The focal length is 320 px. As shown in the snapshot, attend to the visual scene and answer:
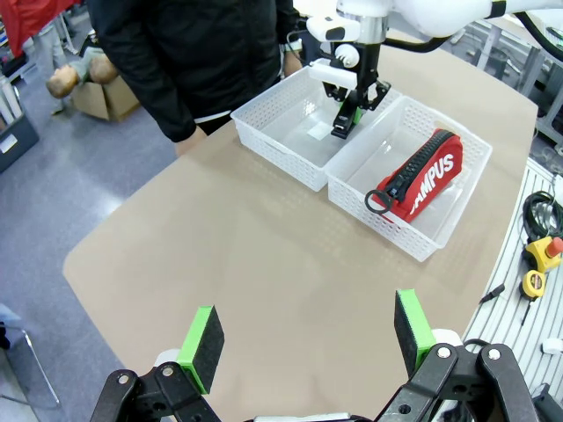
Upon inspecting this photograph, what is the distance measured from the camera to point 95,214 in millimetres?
1667

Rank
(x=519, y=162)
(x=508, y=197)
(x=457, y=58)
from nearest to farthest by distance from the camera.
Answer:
(x=508, y=197) → (x=519, y=162) → (x=457, y=58)

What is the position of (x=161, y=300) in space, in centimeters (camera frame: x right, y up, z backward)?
(-18.6, -12.8, -45.3)

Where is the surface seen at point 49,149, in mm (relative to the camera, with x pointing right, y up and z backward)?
(-1873, 544, -2044)

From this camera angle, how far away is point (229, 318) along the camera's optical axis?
440 millimetres

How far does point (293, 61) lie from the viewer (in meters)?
0.845

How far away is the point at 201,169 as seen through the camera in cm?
59.0

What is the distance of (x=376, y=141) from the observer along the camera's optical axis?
59.4cm

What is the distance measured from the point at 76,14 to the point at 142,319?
16.324ft

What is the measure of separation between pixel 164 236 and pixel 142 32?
0.397 m

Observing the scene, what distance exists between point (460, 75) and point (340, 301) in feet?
2.608

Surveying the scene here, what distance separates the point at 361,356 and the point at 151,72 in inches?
24.80

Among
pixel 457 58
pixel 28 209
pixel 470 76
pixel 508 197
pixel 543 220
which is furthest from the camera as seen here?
pixel 28 209

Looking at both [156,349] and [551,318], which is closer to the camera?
[156,349]

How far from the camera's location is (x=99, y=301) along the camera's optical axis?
0.450 metres

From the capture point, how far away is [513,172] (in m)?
0.588

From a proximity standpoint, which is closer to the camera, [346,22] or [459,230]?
[346,22]

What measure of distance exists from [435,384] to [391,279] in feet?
1.373

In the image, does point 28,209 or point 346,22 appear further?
point 28,209

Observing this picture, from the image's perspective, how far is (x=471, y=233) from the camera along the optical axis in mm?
509

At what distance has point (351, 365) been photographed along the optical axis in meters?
0.401

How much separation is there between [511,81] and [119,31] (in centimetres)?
305.9

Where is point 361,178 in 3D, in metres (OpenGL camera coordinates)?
(0.143, 0.069, -0.572)
